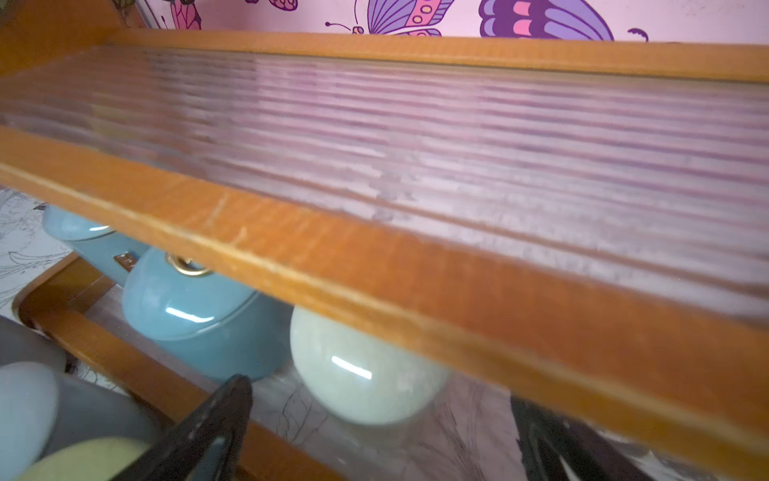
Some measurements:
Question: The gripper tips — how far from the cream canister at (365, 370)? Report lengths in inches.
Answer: 0.3in

